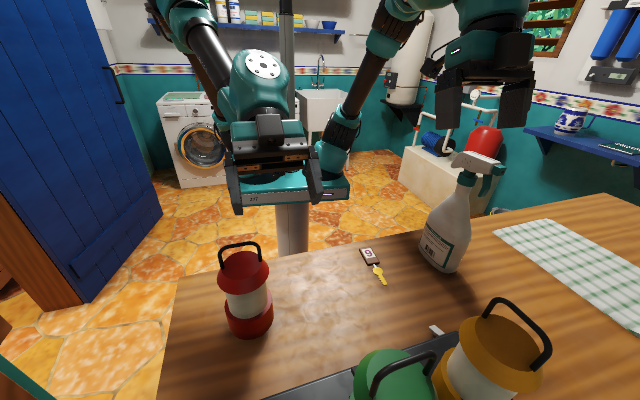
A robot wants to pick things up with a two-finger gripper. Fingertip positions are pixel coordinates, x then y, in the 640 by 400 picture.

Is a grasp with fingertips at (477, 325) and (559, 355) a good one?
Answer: Yes

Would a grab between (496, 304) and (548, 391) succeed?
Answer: No

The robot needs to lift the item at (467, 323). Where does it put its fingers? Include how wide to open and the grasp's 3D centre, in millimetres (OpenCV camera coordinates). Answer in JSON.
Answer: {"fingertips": [[471, 303], [561, 374]], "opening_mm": 84, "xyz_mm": [195, 138, 254]}

